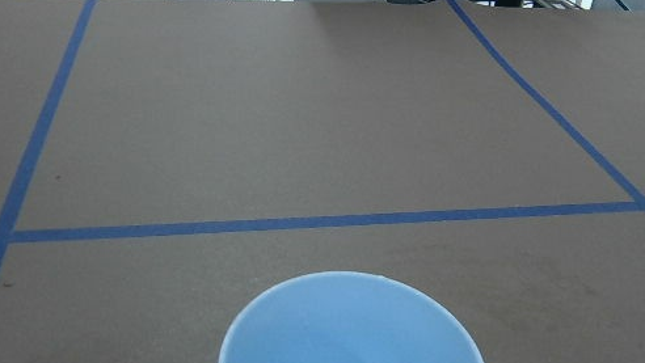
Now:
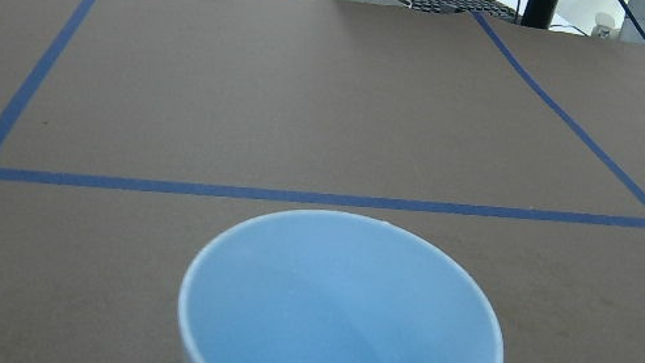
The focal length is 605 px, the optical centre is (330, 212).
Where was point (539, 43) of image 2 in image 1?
[514, 25]
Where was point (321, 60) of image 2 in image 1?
[306, 74]
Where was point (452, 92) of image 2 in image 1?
[434, 91]
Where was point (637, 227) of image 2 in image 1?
[617, 211]
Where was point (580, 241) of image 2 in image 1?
[564, 234]
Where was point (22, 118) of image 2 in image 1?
[36, 176]
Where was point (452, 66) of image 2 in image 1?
[432, 62]
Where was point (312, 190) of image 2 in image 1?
[312, 214]
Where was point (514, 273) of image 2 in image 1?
[505, 274]
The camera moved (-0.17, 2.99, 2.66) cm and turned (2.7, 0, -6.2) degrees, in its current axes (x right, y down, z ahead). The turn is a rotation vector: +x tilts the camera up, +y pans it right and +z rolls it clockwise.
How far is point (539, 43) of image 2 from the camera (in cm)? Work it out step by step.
Match in image 1: (514, 25)
Lens distortion: small
Corrected for the turn = (514, 25) rotated by (-2.7, 0, 6.2) degrees = (529, 76)
Disparity in y = 76 − 43 = 33 px
Pixels from centre = 76 − 212 = -136 px
Depth = (focal length × move down − pixels from centre × move ahead) ÷ disparity = (605 × 2.99 − (-136) × 2.66) ÷ 33 = (1808.95 − (-361.76)) ÷ 33 = 2170.71 ÷ 33 = 65.8 cm
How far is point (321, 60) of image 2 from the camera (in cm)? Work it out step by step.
Match in image 1: (306, 74)
Lens distortion: small
Corrected for the turn = (306, 74) rotated by (-2.7, 0, 6.2) degrees = (320, 102)
Disparity in y = 102 − 60 = 42 px
Pixels from centre = 102 − 212 = -110 px
Depth = (focal length × move down − pixels from centre × move ahead) ÷ disparity = (605 × 2.99 − (-110) × 2.66) ÷ 42 = (1808.95 − (-292.6)) ÷ 42 = 2101.55 ÷ 42 = 50.0 cm
